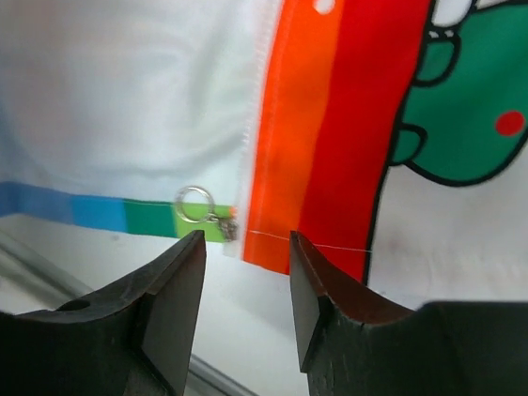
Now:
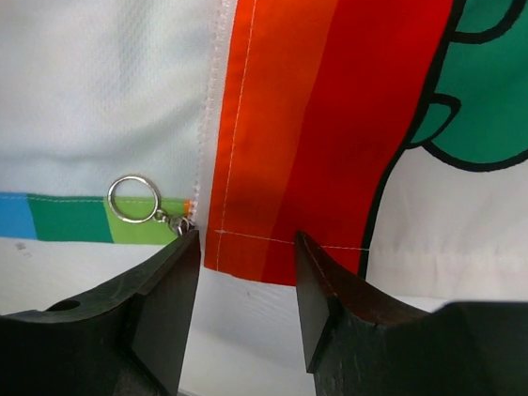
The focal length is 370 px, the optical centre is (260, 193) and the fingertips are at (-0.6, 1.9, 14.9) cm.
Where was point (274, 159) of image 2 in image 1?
[295, 176]
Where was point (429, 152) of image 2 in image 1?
[412, 170]
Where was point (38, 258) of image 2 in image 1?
[127, 247]
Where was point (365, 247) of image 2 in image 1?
[368, 249]
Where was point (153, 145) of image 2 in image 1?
[210, 165]
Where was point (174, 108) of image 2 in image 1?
[225, 138]
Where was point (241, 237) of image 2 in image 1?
[270, 237]
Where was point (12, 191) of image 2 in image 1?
[111, 196]
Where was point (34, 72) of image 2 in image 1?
[133, 114]
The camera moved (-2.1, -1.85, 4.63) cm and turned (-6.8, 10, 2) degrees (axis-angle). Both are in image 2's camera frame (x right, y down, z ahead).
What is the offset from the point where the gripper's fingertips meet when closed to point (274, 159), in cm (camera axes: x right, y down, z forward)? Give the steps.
In image 1: (295, 176)
Lens distortion: small
Without the rotation = (295, 176) rotated by (6.8, -10, -2) degrees = (229, 131)
Parallax in x = 229 - 274 = -45 px
Pixels from centre = 229 - 260 = -31 px
Depth = (focal length * move right - pixels from centre * move ahead) / parallax = (370 * (-2.1) - (-31) * 4.63) / (-45) = (-777 - (-143.53)) / (-45) = -633.47 / (-45) = 14.1 cm
Right of the camera = (x - centre x) * depth / focal length = (274 - 260) * 14.1 / 370 = 0.5 cm
Down from the camera = (y - centre y) * depth / focal length = (159 - 193) * 14.1 / 370 = -1.3 cm
From the fingertips = (right, down, depth) - fingertips = (0.5, -1.3, 14.1) - (-0.6, 1.9, 14.9) = (1.1, -3.2, -0.8) cm
If I closed now, would that point be between the fingertips? no
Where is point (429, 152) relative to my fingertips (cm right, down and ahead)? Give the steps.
In image 1: (412, 170)
Lens distortion: small
Without the rotation = (412, 170) rotated by (6.8, -10, -2) degrees = (341, 124)
Parallax in x = 341 - 429 = -88 px
Pixels from centre = 341 - 260 = 81 px
Depth = (focal length * move right - pixels from centre * move ahead) / parallax = (370 * (-2.1) - 81 * 4.63) / (-88) = (-777 - 375.03) / (-88) = -1152.03 / (-88) = 13.1 cm
Right of the camera = (x - centre x) * depth / focal length = (429 - 260) * 13.1 / 370 = 6.0 cm
Down from the camera = (y - centre y) * depth / focal length = (152 - 193) * 13.1 / 370 = -1.5 cm
From the fingertips = (right, down, depth) - fingertips = (6.0, -1.5, 13.1) - (-0.6, 1.9, 14.9) = (6.6, -3.4, -1.8) cm
If I closed now, would that point be between the fingertips? no
